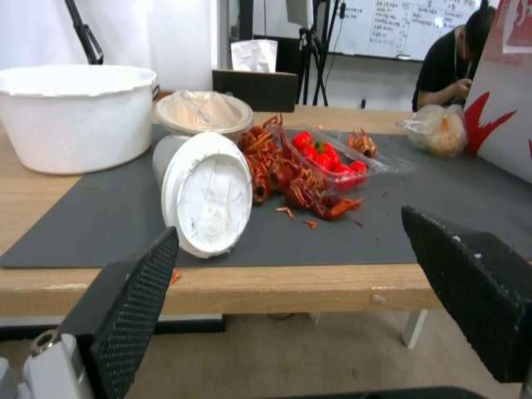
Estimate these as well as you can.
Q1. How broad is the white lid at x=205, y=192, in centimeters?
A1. 8.9

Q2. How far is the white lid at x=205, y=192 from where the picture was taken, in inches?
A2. 10.7

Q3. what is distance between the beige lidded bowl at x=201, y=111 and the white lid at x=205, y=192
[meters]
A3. 0.234

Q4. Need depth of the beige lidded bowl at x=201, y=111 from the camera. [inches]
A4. 18.6

